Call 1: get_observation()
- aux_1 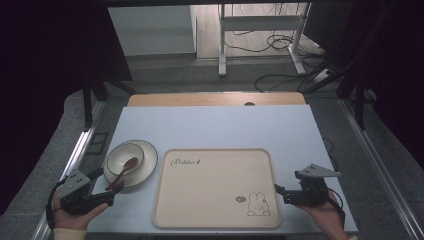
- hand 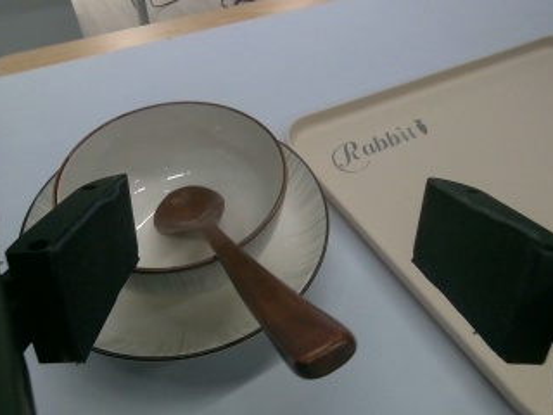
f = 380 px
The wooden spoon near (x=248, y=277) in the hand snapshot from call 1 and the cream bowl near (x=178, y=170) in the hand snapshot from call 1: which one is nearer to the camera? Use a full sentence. From the camera's viewpoint, the closer of the wooden spoon near (x=248, y=277) in the hand snapshot from call 1 and the cream bowl near (x=178, y=170) in the hand snapshot from call 1 is the wooden spoon.
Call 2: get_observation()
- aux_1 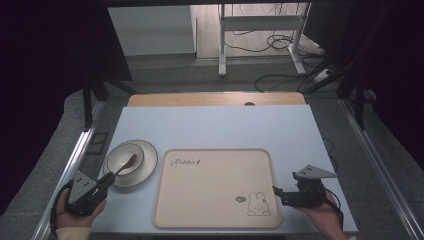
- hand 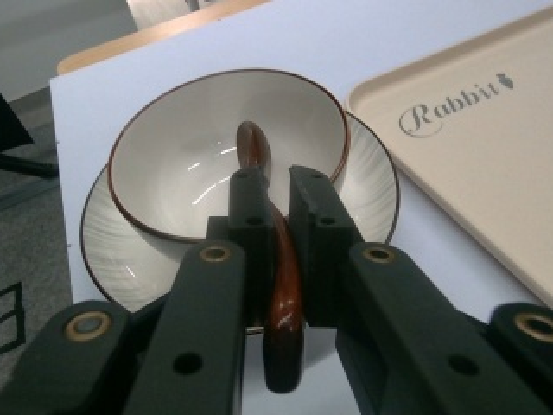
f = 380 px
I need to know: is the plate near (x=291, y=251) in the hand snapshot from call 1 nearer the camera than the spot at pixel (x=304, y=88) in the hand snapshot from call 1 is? yes
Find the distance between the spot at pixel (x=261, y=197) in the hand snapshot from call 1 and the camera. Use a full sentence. The scene depth at the spot at pixel (x=261, y=197) in the hand snapshot from call 1 is 21.2 cm.
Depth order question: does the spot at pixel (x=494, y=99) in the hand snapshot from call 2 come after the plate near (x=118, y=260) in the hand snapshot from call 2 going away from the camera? yes
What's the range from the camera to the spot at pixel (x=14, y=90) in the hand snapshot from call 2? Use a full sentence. The spot at pixel (x=14, y=90) in the hand snapshot from call 2 has a depth from the camera of 154.9 cm.
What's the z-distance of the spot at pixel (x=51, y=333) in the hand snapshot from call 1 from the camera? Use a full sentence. The z-distance from the camera to the spot at pixel (x=51, y=333) in the hand snapshot from call 1 is 7.1 cm.
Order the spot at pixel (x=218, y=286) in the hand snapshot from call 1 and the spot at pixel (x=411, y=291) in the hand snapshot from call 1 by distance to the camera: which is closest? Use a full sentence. Checking the spot at pixel (x=218, y=286) in the hand snapshot from call 1 against the spot at pixel (x=411, y=291) in the hand snapshot from call 1, the one with less depth is the spot at pixel (x=218, y=286) in the hand snapshot from call 1.
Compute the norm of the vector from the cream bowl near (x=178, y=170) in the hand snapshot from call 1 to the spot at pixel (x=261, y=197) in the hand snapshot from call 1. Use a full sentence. In the real scene, the cream bowl near (x=178, y=170) in the hand snapshot from call 1 and the spot at pixel (x=261, y=197) in the hand snapshot from call 1 are separated by 6.0 cm, point to point.
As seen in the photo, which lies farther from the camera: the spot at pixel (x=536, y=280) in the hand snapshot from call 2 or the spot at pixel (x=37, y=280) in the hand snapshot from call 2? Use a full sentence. From the camera's viewpoint, the farther of the spot at pixel (x=536, y=280) in the hand snapshot from call 2 and the spot at pixel (x=37, y=280) in the hand snapshot from call 2 is the spot at pixel (x=37, y=280) in the hand snapshot from call 2.
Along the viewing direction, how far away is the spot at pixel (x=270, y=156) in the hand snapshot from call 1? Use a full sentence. The camera sees the spot at pixel (x=270, y=156) in the hand snapshot from call 1 at a depth of 20.6 cm.
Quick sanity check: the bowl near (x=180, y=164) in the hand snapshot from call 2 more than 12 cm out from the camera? yes
